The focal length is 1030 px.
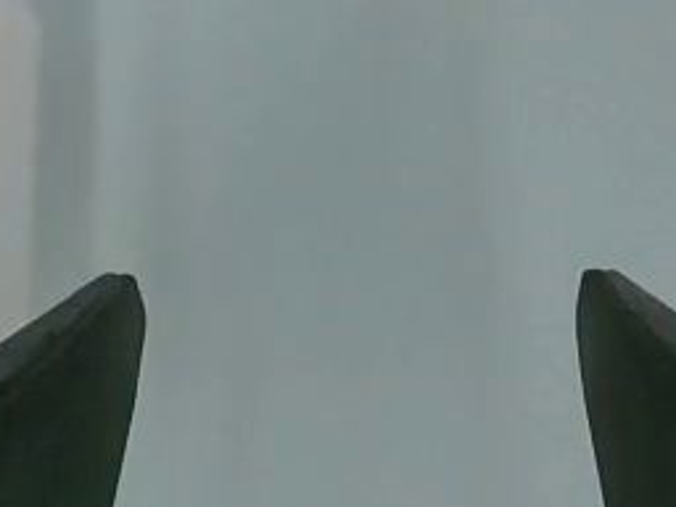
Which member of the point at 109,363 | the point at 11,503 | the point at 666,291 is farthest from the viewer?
the point at 666,291

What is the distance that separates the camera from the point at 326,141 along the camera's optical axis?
0.390m

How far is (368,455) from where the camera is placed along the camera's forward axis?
14.90 inches

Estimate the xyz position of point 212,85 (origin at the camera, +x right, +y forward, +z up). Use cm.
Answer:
(-4.8, 39.4, 6.5)

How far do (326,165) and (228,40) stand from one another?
6.2 cm

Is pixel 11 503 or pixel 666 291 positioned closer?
pixel 11 503

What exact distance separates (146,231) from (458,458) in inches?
5.59

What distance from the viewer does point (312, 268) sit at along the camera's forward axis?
1.266 feet

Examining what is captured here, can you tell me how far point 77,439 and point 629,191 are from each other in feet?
0.995

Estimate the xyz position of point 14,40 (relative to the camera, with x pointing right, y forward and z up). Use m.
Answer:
(-0.095, 0.303, 0.063)

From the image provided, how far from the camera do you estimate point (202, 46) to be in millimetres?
396

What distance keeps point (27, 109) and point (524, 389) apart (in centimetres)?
19.9

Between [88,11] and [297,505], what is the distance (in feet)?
0.667

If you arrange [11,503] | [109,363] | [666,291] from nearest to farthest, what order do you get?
1. [11,503]
2. [109,363]
3. [666,291]

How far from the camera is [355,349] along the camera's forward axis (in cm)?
38.2

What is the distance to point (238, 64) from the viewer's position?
15.55 inches

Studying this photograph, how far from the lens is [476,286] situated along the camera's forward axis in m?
0.383

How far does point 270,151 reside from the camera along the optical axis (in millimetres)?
391

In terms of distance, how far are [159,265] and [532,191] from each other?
0.466ft

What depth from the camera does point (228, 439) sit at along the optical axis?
0.381 metres

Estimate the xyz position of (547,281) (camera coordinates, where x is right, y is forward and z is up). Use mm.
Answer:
(78, 382, -10)

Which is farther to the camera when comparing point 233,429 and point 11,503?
point 233,429
